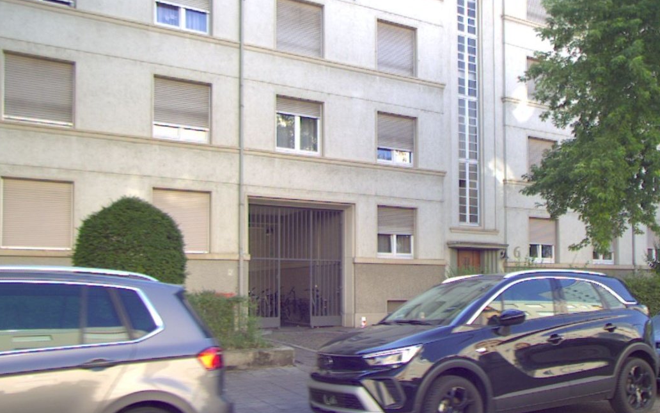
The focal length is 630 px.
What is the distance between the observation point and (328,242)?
2149 centimetres

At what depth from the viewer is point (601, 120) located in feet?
44.4

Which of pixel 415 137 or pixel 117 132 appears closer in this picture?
pixel 117 132

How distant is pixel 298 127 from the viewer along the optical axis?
2056 cm

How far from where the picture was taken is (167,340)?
4.44 m

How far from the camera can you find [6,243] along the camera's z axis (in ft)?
51.6

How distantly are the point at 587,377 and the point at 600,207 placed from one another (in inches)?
419

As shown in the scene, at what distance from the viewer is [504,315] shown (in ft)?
19.3

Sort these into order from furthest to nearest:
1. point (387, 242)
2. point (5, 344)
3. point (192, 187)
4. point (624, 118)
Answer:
point (387, 242) > point (192, 187) > point (624, 118) > point (5, 344)

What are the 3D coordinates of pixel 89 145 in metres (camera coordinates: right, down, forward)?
(-6.18, -1.49, 16.88)

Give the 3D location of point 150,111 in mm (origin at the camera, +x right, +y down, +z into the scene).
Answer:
(-4895, -2454, 17870)

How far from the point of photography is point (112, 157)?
1710cm

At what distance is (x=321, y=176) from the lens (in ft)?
65.4

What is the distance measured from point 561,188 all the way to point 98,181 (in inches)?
496

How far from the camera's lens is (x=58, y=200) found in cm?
1658

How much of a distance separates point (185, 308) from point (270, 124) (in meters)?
15.0

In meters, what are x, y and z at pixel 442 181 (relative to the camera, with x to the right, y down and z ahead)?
(3.99, -0.85, 22.27)

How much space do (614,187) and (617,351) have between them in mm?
10188

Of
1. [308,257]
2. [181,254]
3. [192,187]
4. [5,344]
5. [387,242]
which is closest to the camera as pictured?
[5,344]

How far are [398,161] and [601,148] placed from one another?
6998 mm

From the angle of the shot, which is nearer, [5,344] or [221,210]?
[5,344]

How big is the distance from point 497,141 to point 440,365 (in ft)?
63.0
